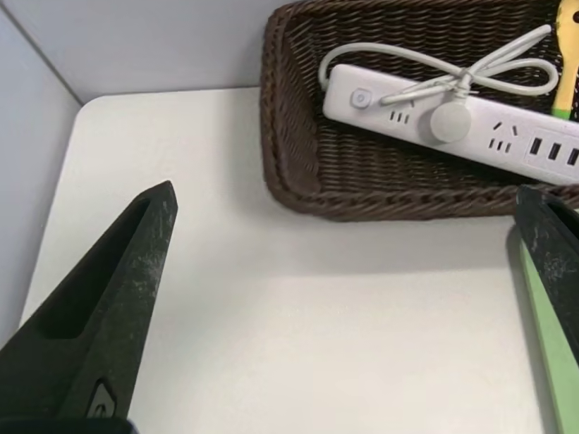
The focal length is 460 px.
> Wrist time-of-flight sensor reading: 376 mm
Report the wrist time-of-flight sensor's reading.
376 mm
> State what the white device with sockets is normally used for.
Powering several electrical devices
> What distance separates the dark basket at pixel [294, 160] from the camera, in cm? Digits only.
35.2
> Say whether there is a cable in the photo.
Yes, there is a cable.
> Tell me if point [573, 246] is beyond 20 cm from the camera.
no
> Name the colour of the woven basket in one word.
Brown
